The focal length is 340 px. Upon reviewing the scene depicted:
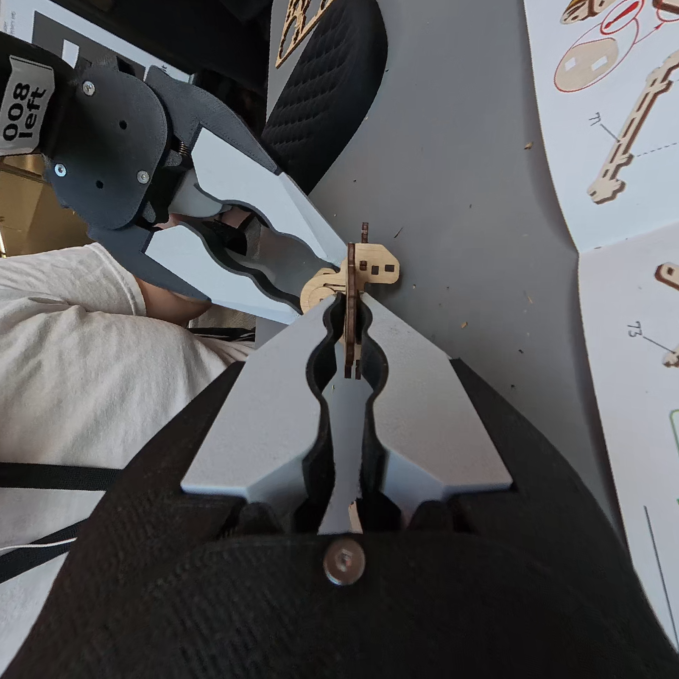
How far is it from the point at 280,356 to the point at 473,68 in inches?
6.39

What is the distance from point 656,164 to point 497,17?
0.114 metres

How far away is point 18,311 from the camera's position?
29.1cm

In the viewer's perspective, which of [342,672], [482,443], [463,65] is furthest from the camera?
[463,65]

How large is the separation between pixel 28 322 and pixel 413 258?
319 millimetres

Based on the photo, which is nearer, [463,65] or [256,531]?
[256,531]

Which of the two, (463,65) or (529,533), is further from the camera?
(463,65)

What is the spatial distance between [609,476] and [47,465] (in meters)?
0.326

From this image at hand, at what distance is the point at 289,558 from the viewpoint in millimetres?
52

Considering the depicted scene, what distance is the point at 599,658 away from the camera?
42mm

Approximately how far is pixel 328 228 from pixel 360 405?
0.093 metres

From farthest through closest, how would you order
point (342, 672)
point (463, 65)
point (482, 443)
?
point (463, 65) → point (482, 443) → point (342, 672)

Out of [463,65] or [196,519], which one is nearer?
[196,519]

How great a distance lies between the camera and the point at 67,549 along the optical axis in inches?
9.69

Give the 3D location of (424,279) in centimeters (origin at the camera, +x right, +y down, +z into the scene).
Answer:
(4.1, -2.9, 15.9)

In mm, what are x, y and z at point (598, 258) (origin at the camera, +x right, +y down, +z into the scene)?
(78, -24, 99)

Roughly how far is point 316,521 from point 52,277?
0.334 metres

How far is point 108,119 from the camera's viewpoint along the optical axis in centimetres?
15.5

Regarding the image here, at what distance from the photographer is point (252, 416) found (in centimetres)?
8.0

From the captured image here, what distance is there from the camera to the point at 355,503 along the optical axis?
17.1cm

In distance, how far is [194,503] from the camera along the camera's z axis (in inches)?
2.53

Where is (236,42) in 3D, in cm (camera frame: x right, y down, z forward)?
(-30.2, -88.5, 98.8)

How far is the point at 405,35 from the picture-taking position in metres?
0.198
